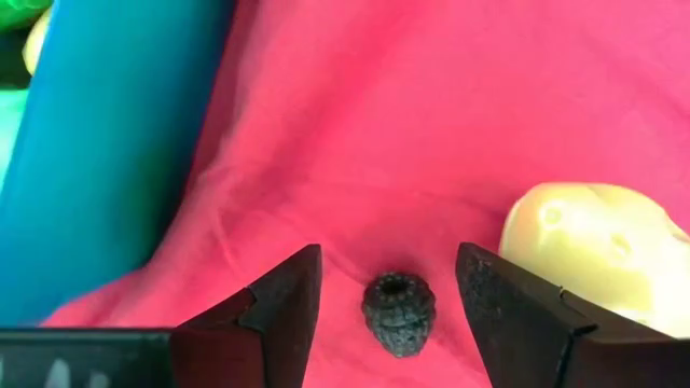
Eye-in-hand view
Which way should the pale yellow potato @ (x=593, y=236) slide to get farther from the centre of the photo, left or right? right
On a centred gripper, which side is a bumper pad against the pale yellow potato least needed, left or right? left
